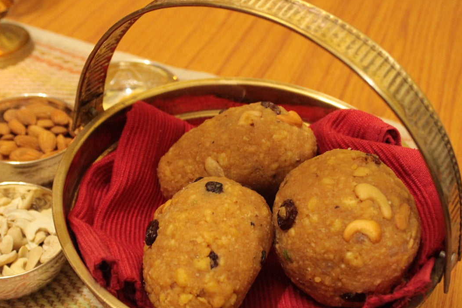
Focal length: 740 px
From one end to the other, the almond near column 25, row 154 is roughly 2.4 centimeters.
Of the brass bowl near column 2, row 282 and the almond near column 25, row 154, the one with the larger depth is the almond.
